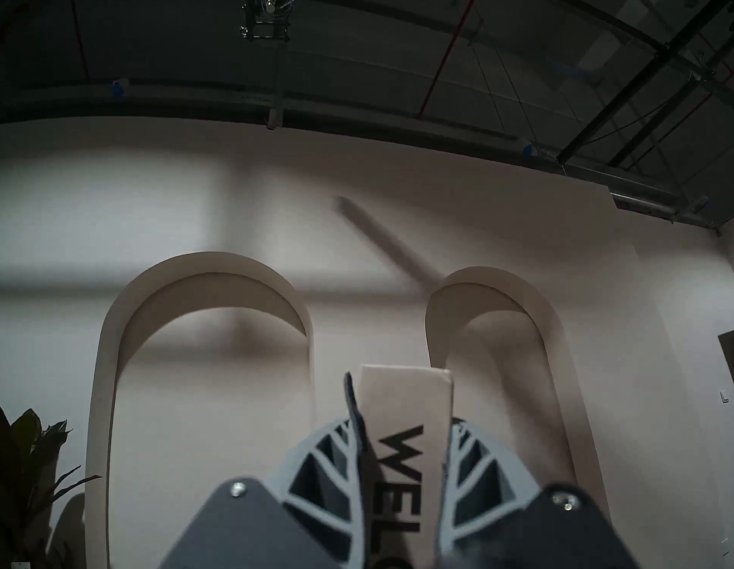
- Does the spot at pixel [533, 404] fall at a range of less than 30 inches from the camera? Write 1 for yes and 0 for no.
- 0
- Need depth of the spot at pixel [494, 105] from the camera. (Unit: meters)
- Around 3.958 meters.
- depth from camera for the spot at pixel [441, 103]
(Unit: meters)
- 3.961 meters, roughly.
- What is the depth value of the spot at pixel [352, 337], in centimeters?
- Its depth is about 153.5 centimeters.
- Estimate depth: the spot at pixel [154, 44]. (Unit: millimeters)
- Somewhere near 3124 millimeters.
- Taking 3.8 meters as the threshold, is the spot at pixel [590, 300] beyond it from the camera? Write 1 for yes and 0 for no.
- 0
